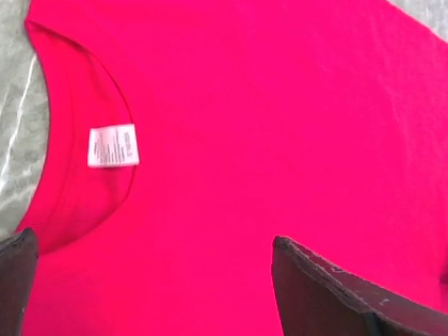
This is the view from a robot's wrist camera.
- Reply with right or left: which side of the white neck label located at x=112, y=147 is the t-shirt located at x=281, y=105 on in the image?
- right
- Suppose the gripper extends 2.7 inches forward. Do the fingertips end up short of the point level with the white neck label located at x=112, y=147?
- yep
